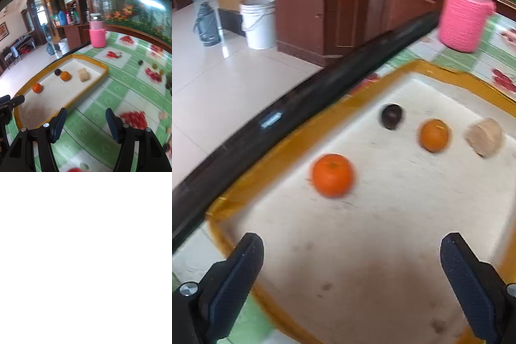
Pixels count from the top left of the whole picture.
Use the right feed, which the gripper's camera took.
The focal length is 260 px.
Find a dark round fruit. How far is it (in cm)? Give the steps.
Position in the image: (391, 116)
Endpoints: (384, 127), (398, 105)
Span in the image = sqrt((398 - 384)**2 + (127 - 105)**2) = 26 px
Physical span ~ 2.6 cm
Distance = focal length * physical span / span in the image = 260 * 2.6 / 26 = 26.0 cm
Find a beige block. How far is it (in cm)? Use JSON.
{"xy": [484, 137], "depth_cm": 23.0}
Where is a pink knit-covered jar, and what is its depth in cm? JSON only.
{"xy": [469, 10], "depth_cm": 31.6}
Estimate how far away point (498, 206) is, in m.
0.214
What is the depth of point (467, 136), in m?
0.252
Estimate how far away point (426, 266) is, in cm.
18.0
